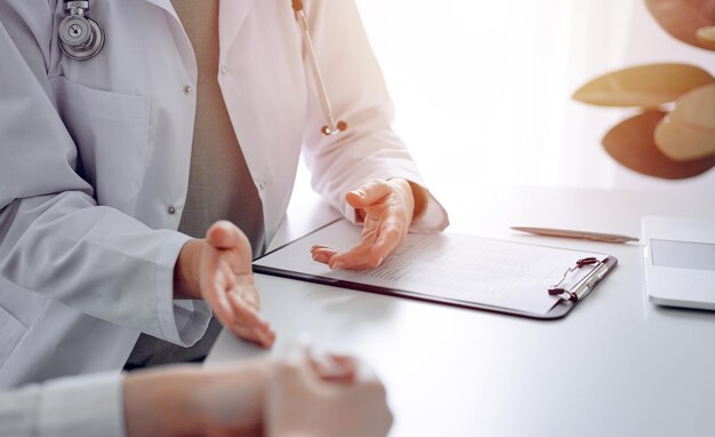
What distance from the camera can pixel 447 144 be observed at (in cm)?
218

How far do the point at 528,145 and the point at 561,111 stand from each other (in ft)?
0.44

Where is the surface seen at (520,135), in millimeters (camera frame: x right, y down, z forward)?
(468, -238, 2135)

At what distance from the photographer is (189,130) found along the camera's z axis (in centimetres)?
105

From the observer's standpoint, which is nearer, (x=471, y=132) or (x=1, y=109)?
(x=1, y=109)

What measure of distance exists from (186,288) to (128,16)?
0.42 meters

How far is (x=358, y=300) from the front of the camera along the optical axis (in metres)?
0.80

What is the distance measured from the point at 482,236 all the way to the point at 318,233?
23 cm

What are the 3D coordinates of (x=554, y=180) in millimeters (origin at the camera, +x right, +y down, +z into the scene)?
(572, -111, 2154)

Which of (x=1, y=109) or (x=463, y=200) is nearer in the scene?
(x=1, y=109)

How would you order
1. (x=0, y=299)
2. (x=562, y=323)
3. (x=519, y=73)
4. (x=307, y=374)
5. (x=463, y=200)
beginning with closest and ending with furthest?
(x=307, y=374) → (x=562, y=323) → (x=0, y=299) → (x=463, y=200) → (x=519, y=73)

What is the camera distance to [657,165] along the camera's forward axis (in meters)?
0.84

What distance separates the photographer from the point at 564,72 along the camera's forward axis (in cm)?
205

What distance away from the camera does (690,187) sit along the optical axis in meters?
1.77

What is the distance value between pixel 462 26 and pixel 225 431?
1.74m

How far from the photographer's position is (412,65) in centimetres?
208

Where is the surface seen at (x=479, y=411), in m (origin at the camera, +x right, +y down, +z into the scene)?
(0.10, 0.16, 0.61)

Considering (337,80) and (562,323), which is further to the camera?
(337,80)

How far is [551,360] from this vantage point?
0.69m

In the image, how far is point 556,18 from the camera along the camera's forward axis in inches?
79.0

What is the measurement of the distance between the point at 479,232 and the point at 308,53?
0.39 metres

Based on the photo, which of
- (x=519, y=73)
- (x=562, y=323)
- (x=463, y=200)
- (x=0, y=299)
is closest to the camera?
(x=562, y=323)

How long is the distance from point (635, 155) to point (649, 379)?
11.7 inches
